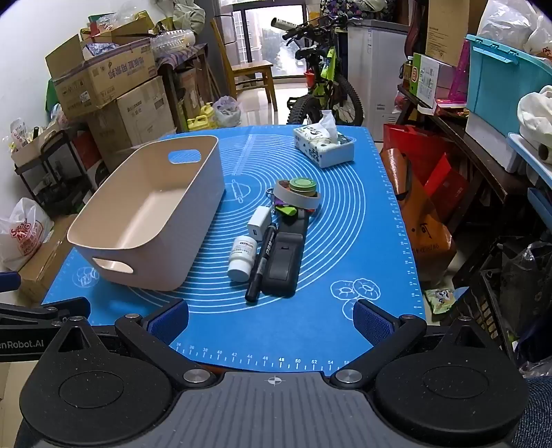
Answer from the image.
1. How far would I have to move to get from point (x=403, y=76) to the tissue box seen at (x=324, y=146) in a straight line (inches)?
42.4
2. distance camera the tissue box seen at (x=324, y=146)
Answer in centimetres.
51.3
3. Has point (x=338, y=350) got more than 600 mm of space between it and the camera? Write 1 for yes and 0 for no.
0
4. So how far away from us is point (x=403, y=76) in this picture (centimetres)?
106.2
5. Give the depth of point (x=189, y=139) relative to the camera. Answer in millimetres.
470
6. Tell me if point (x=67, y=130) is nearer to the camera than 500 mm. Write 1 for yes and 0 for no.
0
